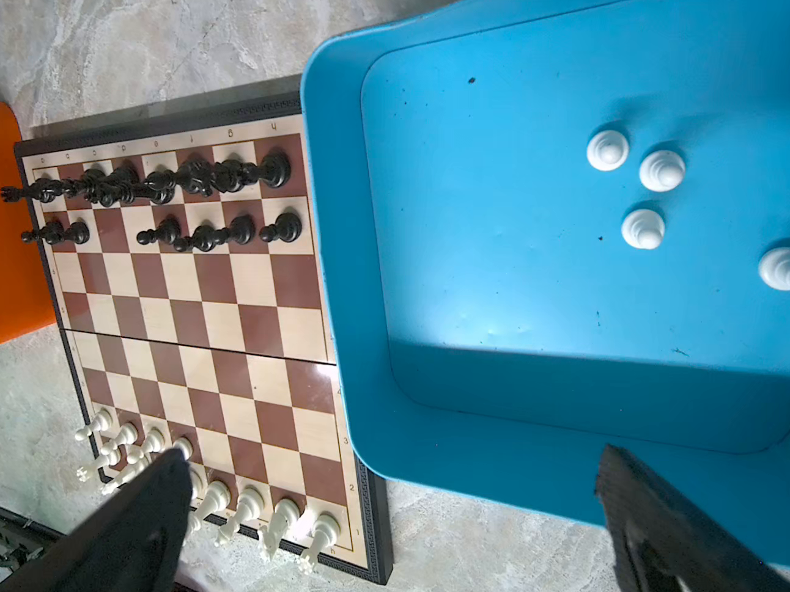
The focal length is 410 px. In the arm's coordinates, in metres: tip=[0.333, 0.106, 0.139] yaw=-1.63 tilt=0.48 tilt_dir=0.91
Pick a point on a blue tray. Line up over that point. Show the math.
Blue tray: at (424, 445)
Spot straight below the gripper: (487, 291)
Error right in the picture ≈ -0.024 m
Error up in the picture ≈ -0.071 m
Picture right, in the arm's axes = (cos(yaw), sin(yaw)) = (cos(-1.63), sin(-1.63)) = (-0.059, -0.998)
Picture up, in the arm's axes = (-sin(yaw), cos(yaw)) = (0.998, -0.059)
Move = error right × picture right + error up × picture up = -0.024 × (-0.059, -0.998) + (-0.071) × (0.998, -0.059) = (-0.069, 0.028) m
New position = tip + move = (0.333, 0.106) + (-0.069, 0.028) = (0.264, 0.134) m
Length of the move = √((-0.069)² + 0.028²) = 0.074 m
Lined up already (within 0.02 m)? 0.074 ≥ 0.02, so no
